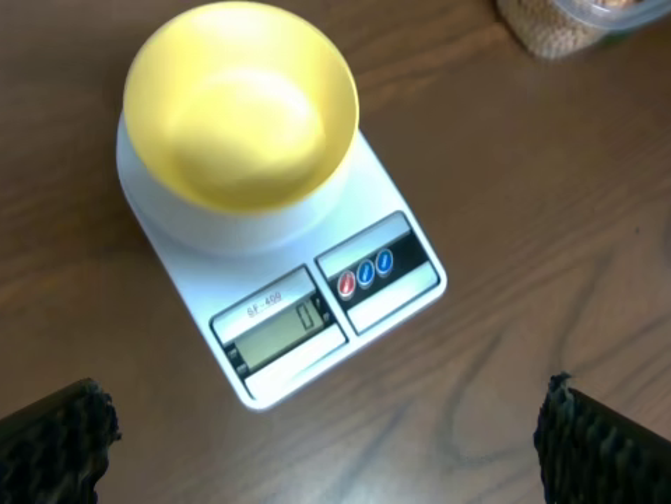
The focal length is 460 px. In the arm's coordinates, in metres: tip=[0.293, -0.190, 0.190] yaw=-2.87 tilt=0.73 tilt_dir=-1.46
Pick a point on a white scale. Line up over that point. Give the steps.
White scale: at (193, 245)
Spot straight below the gripper: (283, 387)
Offset right in the image: about -0.056 m
Offset up in the image: about 0.078 m
Image right, in the arm's axes = (cos(yaw), sin(yaw)) = (cos(-2.87), sin(-2.87)) = (-0.963, -0.268)
Image up, in the arm's axes = (-sin(yaw), cos(yaw)) = (0.268, -0.963)
Move = offset right * image right + offset up * image up = -0.056 * (-0.963, -0.268) + 0.078 * (0.268, -0.963) = (0.075, -0.060) m
Goal = tip + move = (0.293, -0.190) + (0.075, -0.060) = (0.368, -0.250) m
Length of the move = sqrt(0.075^2 + (-0.060)^2) = 0.096 m
Lined up before moving (within 0.02 m)? 0.096 >= 0.02, so no
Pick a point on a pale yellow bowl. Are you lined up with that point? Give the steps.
Pale yellow bowl: at (243, 104)
Spot straight below the gripper: (283, 387)
Offset right in the image: about -0.032 m
Offset up in the image: about 0.165 m
Image right, in the arm's axes = (cos(yaw), sin(yaw)) = (cos(-2.87), sin(-2.87)) = (-0.963, -0.268)
Image up, in the arm's axes = (-sin(yaw), cos(yaw)) = (0.268, -0.963)
Move = offset right * image right + offset up * image up = -0.032 * (-0.963, -0.268) + 0.165 * (0.268, -0.963) = (0.075, -0.150) m
Goal = tip + move = (0.293, -0.190) + (0.075, -0.150) = (0.368, -0.340) m
Length of the move = sqrt(0.075^2 + (-0.150)^2) = 0.168 m
Lined up (within 0.02 m)? 0.168 >= 0.02, so no
